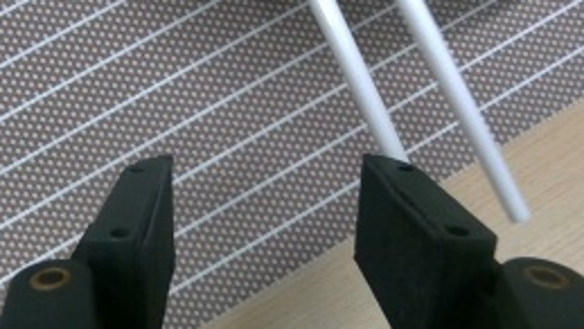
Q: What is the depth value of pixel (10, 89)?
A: about 12.4 cm
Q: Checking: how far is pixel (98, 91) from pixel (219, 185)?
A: about 4.2 cm
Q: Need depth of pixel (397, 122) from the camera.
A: about 14.4 cm
